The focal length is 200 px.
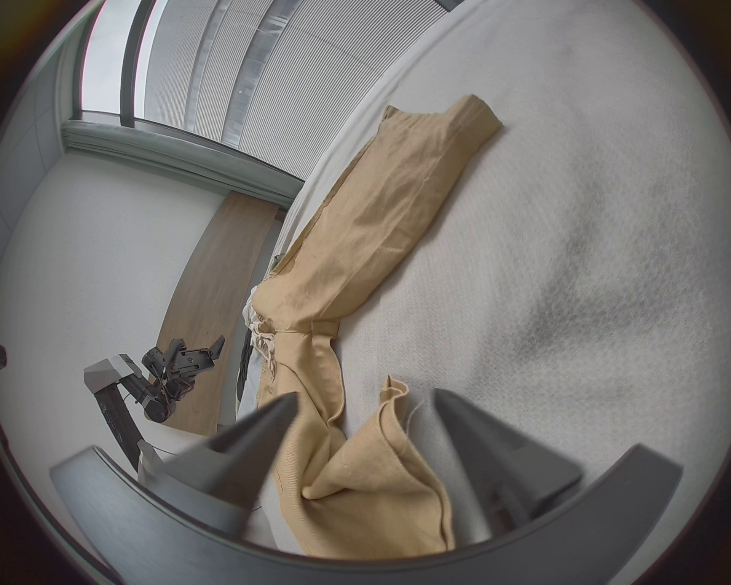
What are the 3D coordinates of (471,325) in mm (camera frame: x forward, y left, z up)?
(70, -41, -12)

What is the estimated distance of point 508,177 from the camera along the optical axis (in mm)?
69

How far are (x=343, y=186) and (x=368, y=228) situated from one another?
7.88 inches

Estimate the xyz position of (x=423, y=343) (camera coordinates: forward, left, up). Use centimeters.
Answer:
(8.9, -2.8, -2.3)

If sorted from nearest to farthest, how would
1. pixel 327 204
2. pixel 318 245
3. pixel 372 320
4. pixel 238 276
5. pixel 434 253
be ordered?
1. pixel 434 253
2. pixel 372 320
3. pixel 318 245
4. pixel 327 204
5. pixel 238 276

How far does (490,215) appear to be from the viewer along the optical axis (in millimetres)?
74

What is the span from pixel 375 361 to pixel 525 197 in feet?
0.370

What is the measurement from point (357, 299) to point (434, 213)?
7.7cm

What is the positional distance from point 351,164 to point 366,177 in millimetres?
104

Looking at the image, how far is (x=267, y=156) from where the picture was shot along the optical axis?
1.069 meters

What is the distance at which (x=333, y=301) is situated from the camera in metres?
0.145

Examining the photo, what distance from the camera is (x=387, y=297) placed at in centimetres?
12.2

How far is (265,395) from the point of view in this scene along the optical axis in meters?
0.310

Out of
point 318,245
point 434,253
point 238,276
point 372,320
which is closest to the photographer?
point 434,253

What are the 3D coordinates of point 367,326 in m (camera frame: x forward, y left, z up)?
(0.133, -0.002, -0.023)

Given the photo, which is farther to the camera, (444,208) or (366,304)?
(366,304)

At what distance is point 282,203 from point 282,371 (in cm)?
143.7

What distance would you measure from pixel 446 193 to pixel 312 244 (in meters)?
0.266

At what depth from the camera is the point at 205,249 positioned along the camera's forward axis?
0.952m

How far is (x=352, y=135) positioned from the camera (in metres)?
0.383

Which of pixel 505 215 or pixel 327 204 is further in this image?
pixel 327 204

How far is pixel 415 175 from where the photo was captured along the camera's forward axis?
10.3cm
